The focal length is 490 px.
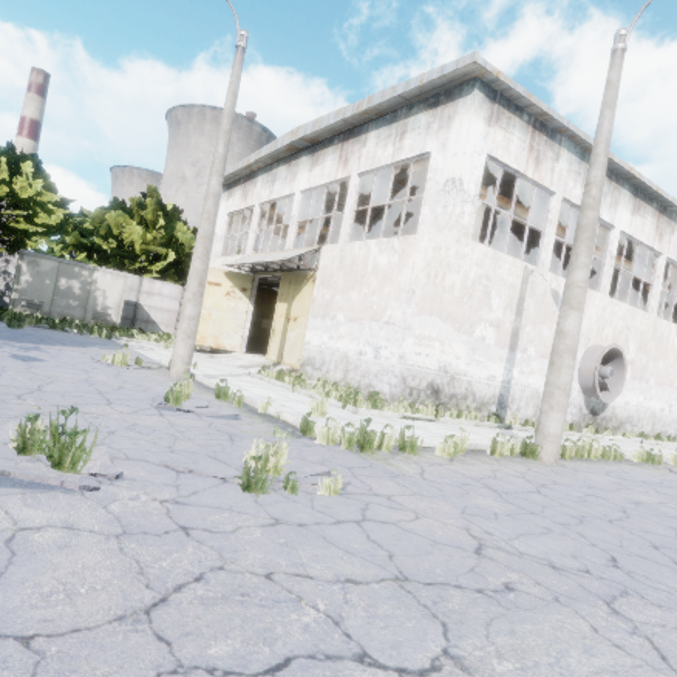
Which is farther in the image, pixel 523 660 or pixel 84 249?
pixel 84 249

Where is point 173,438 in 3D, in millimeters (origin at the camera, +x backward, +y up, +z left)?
(-6043, -1242, 2070)

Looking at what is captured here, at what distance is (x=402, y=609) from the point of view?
9.91 ft

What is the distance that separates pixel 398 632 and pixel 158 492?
7.56 ft

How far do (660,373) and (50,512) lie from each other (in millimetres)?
25566

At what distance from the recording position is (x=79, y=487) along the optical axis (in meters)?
3.67

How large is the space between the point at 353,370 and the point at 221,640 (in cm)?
1449

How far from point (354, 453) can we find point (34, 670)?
5654 millimetres

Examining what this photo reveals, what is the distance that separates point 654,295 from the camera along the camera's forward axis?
2214 cm

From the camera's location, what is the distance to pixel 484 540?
4.64 metres

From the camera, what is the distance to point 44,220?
75.9 feet

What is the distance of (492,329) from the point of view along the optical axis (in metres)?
16.0

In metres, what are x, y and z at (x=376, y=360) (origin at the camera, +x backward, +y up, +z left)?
(-15.93, -0.71, -1.15)

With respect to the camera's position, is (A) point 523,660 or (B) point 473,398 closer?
(A) point 523,660

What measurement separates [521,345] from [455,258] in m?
4.33

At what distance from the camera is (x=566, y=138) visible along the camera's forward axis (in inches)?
681

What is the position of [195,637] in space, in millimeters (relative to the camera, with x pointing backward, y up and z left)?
(-2309, -1419, 685)

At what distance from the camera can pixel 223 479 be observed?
479cm

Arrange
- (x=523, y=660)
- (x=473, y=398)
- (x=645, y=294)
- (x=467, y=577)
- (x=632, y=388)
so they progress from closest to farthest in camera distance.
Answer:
(x=523, y=660)
(x=467, y=577)
(x=473, y=398)
(x=632, y=388)
(x=645, y=294)

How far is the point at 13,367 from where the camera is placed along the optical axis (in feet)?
29.4

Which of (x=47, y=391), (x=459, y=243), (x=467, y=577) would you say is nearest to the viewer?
(x=467, y=577)

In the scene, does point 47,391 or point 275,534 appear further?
point 47,391

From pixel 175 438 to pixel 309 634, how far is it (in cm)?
400
